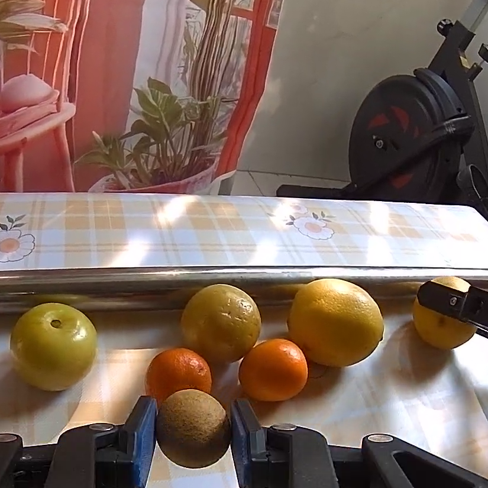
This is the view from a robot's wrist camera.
Give me the direct distance from the green fruit at column 54, row 346 to the big yellow citrus at column 335, row 321. (Unit: metres) A rough figure will do. The distance is about 0.16 metres.
open gripper how much for the green fruit at column 54, row 346? (Unit: metres) A rough figure will do. Probably around 0.05 metres.
Checking: how far is the lemon from my camera right now? (Unit: metres) A rough figure will do. 0.28 metres from the camera.
Of the two, the small brown round fruit at column 193, row 438 and the green fruit at column 54, row 346, which is closest to the camera? Going with the small brown round fruit.
If you measured from the camera, would the exercise bike or the big yellow citrus at column 335, row 321 be closer? The big yellow citrus is closer to the camera.
